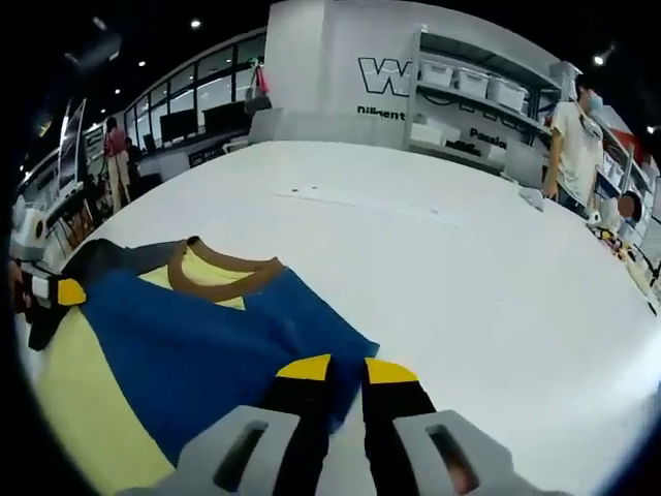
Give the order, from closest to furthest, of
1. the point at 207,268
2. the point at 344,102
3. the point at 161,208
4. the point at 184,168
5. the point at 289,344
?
the point at 289,344
the point at 207,268
the point at 161,208
the point at 184,168
the point at 344,102

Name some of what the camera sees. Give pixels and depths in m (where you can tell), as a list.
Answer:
- person (578, 140)
- brown collar (222, 284): 0.170 m

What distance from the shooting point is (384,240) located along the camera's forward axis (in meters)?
0.242

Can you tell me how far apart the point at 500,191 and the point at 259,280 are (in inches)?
25.75

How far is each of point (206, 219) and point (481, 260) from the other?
1.222 feet

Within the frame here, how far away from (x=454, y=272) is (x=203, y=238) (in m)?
0.293

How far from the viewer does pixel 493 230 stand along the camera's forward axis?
287mm

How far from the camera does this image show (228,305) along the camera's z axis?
15.3 centimetres

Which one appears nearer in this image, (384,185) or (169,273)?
(169,273)

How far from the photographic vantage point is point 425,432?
0.045m

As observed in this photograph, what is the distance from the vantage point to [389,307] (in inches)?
6.59

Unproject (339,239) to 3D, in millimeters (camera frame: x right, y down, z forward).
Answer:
(-5, -22, 239)

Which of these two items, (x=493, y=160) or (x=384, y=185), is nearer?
(x=384, y=185)

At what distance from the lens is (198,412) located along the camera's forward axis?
0.082 metres

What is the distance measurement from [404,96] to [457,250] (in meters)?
2.378

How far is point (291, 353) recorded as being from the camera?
0.124m

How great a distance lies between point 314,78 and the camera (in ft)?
5.434

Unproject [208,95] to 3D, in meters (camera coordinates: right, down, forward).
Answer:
(-2.302, -2.766, 2.349)
